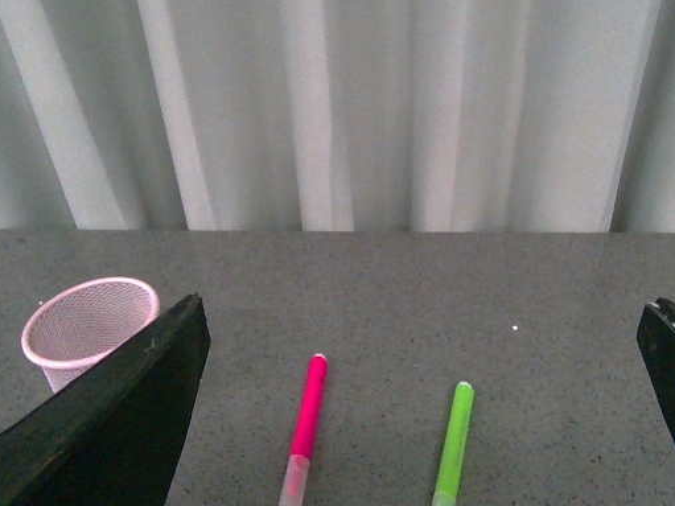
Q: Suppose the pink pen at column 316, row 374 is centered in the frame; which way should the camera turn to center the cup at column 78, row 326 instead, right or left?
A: left
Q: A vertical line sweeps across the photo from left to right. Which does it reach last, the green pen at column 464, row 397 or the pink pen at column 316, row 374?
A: the green pen
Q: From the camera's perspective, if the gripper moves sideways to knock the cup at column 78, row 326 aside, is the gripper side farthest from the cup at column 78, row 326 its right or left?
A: right
